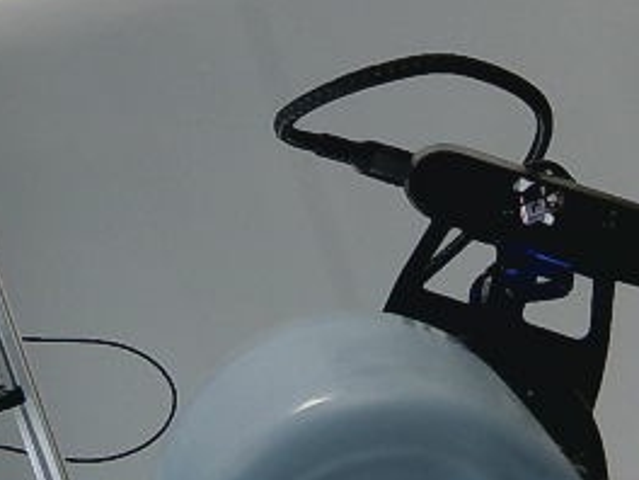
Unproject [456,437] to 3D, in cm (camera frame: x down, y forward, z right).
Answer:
(3.2, 18.2, 2.2)

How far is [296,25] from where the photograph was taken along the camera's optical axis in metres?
2.411

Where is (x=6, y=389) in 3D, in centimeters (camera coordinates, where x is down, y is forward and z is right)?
(18.3, 140.0, -38.6)

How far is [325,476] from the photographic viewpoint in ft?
0.587

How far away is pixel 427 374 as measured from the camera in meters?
0.196

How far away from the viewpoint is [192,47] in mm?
2416

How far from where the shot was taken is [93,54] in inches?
95.32

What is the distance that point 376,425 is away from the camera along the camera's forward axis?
0.596 feet

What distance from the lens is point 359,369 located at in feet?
0.664

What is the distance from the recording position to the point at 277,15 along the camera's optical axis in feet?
7.903

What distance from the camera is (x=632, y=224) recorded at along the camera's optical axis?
0.347m
